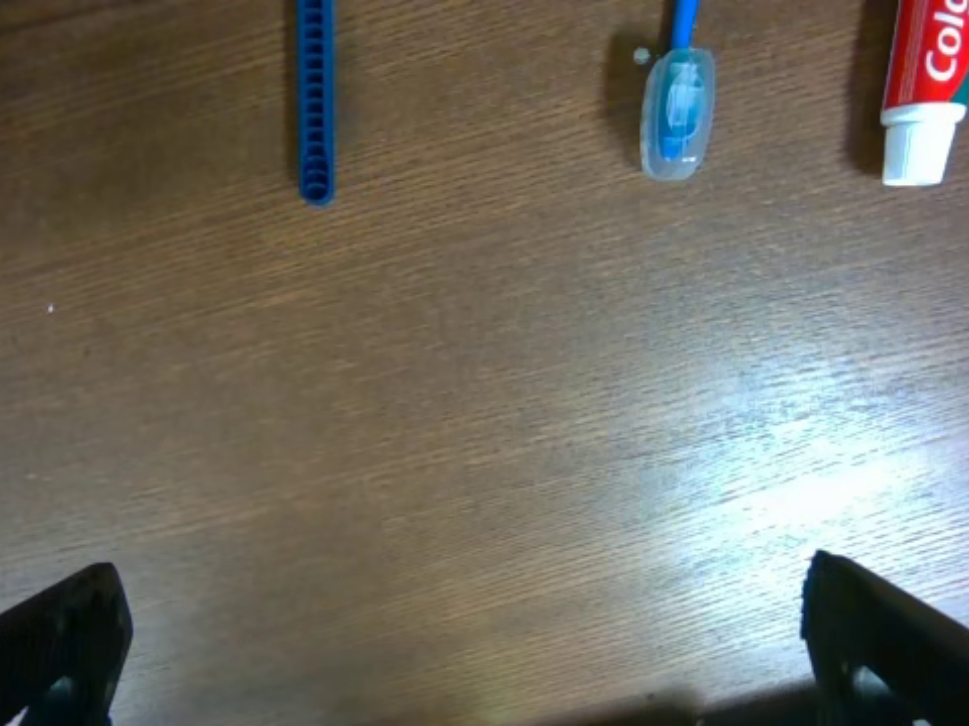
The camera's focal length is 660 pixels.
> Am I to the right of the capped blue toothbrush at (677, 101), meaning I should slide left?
no
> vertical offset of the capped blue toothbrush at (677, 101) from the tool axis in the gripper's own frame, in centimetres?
Shift 6.1 centimetres up.
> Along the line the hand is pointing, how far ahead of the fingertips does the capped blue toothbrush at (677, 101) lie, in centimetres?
I'd say 14.3 centimetres.
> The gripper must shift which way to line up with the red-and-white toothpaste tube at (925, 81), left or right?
Right, no doubt.
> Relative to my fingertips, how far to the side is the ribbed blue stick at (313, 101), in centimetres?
Something like 4.2 centimetres to the left.
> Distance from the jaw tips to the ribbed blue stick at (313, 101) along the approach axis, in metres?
Around 0.154 metres forward.
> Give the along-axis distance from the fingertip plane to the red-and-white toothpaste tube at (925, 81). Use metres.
Approx. 0.148 metres.
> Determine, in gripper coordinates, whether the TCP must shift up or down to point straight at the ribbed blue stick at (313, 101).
Go up.
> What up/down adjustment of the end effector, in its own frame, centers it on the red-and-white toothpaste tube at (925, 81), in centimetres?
Go 6.7 centimetres up.
